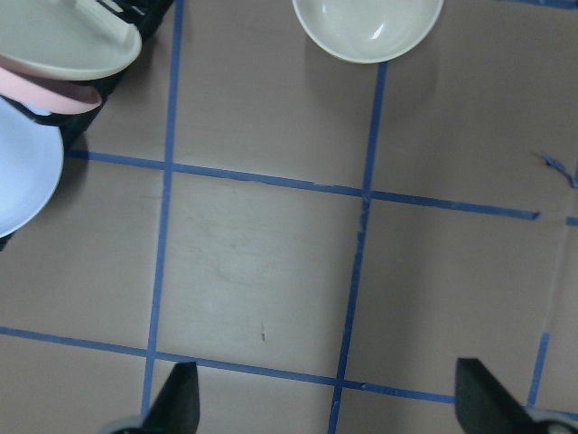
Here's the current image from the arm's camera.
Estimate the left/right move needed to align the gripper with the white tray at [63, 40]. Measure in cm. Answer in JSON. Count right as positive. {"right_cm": -24.2}
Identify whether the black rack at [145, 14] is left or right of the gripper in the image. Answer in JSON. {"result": "left"}
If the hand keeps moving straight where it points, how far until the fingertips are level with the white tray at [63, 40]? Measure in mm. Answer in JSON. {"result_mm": 279}
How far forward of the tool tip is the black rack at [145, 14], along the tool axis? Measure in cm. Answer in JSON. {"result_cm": 32.8}
